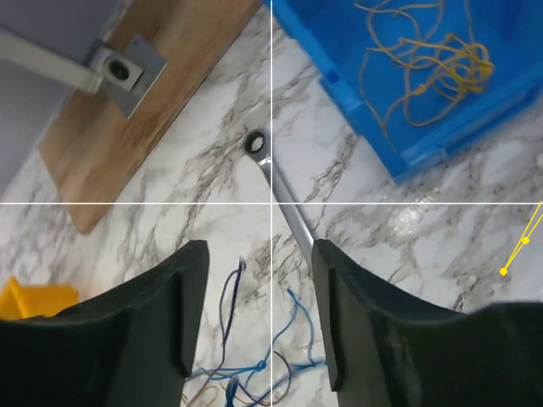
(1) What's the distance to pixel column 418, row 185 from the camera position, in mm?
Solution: 291mm
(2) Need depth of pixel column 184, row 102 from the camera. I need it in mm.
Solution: 437mm
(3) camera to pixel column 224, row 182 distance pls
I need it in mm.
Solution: 390mm
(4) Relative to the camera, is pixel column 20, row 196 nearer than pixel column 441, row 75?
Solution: no
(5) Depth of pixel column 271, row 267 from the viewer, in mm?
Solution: 344mm
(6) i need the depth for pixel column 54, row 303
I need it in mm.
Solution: 439mm
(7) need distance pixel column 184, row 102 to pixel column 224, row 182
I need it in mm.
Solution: 133mm
